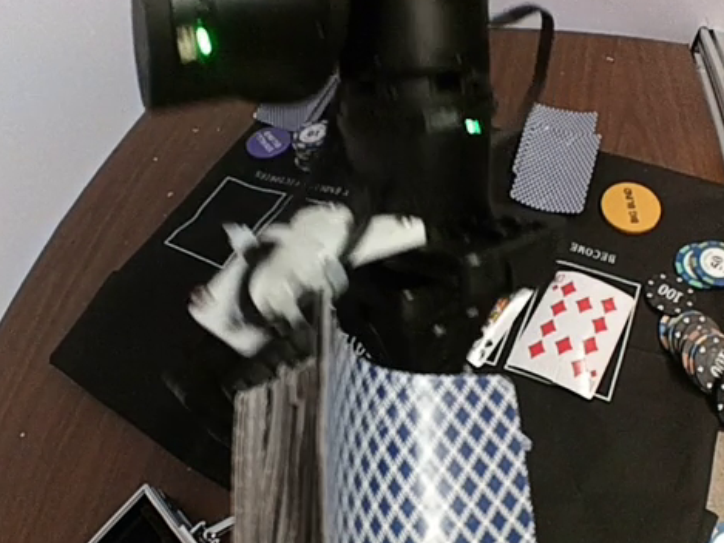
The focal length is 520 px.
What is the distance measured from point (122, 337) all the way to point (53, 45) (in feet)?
1.304

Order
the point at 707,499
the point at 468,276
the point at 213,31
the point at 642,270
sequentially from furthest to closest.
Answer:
1. the point at 642,270
2. the point at 707,499
3. the point at 468,276
4. the point at 213,31

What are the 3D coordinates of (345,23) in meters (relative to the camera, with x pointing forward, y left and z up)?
(0.143, 0.006, 0.073)

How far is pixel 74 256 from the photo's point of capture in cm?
50.7

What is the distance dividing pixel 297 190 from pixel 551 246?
31.7 centimetres

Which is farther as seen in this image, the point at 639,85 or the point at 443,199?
the point at 639,85

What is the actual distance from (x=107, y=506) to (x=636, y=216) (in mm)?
452

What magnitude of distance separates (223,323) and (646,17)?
2.180 ft

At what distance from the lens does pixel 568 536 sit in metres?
0.237

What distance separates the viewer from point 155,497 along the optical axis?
0.283 meters

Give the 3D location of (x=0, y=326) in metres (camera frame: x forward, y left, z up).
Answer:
(0.478, 0.399, -0.048)

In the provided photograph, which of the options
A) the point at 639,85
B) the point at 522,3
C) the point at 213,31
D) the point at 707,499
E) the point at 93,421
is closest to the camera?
the point at 213,31

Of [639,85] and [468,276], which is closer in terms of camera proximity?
[468,276]

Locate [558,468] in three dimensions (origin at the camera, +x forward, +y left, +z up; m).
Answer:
(0.265, -0.111, -0.111)

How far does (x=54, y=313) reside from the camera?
460 mm

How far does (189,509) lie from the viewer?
12.05 inches

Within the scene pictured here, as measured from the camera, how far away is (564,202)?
38.0 cm

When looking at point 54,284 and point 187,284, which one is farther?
point 54,284

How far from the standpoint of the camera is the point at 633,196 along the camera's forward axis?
368 mm

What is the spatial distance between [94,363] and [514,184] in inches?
14.46

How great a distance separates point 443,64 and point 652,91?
17.02 inches

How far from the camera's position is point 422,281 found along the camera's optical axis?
0.177 m

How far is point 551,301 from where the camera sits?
332 millimetres
